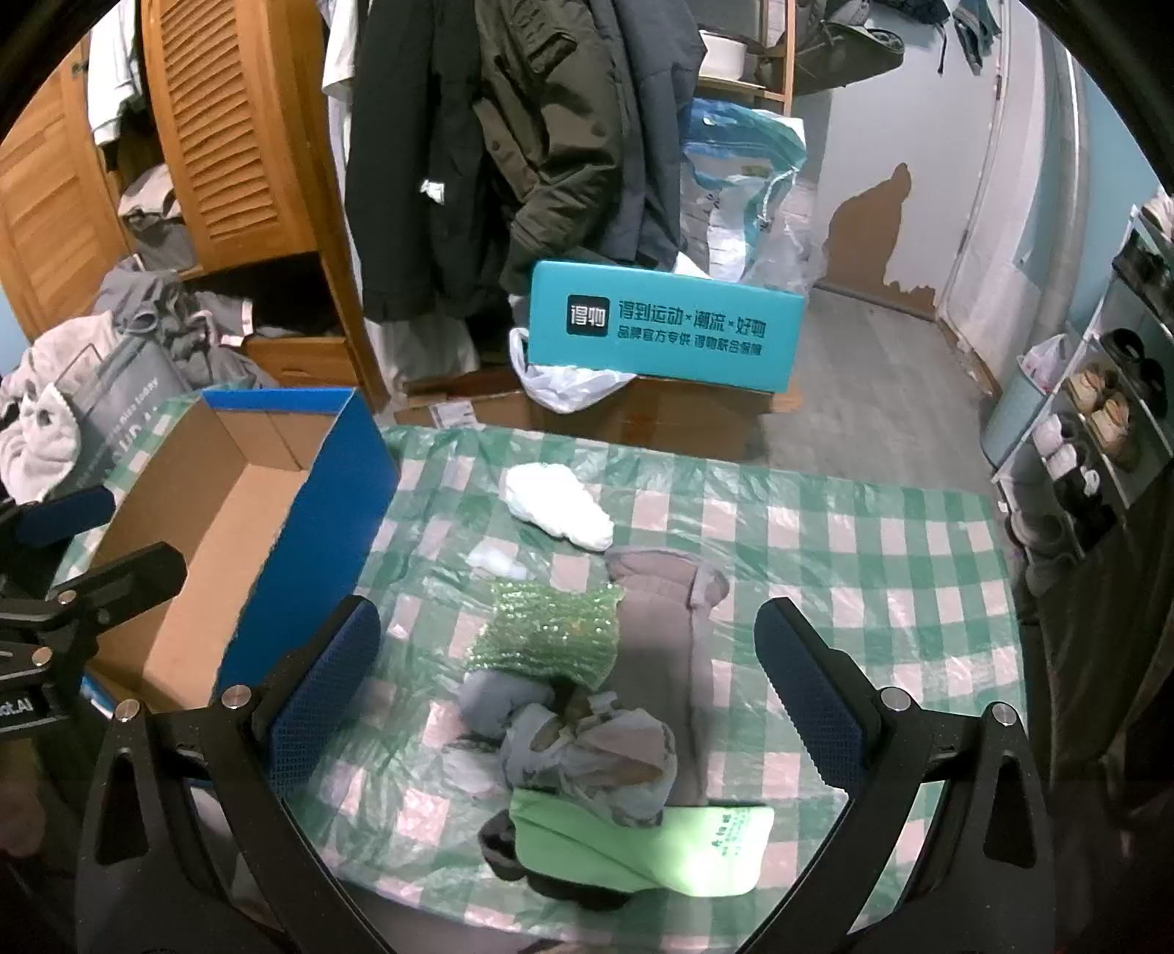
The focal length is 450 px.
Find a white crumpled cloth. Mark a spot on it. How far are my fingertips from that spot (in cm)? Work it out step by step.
Where the fingertips would meet: at (571, 599), depth ≈ 12.9 cm
White crumpled cloth: at (558, 507), depth ≈ 34.7 cm
Ahead = object depth − fingertip depth = 34.7 − 12.9 = 21.8 cm
Right of the fingertips ≈ -0.8 cm
Down from the fingertips ≈ -1.1 cm
Distance = √(ahead² + right² + down²) = √(21.8² + (-0.8)² + (-1.1)²) = 21.8 cm
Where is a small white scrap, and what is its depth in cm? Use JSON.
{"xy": [496, 562], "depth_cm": 33.8}
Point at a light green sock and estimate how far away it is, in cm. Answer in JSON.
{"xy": [646, 852], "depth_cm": 19.6}
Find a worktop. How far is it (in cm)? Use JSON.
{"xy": [881, 529], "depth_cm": 35.0}
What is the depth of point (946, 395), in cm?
104.7
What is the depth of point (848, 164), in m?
1.023
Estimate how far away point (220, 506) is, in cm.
39.3
